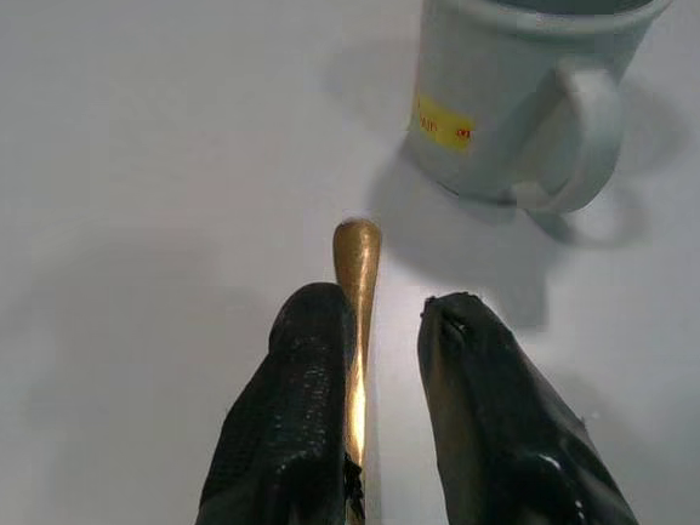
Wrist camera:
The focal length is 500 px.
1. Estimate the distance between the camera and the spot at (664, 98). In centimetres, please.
~25 centimetres
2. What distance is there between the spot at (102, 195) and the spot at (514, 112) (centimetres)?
~17 centimetres
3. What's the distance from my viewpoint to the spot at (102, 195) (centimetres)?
~21 centimetres
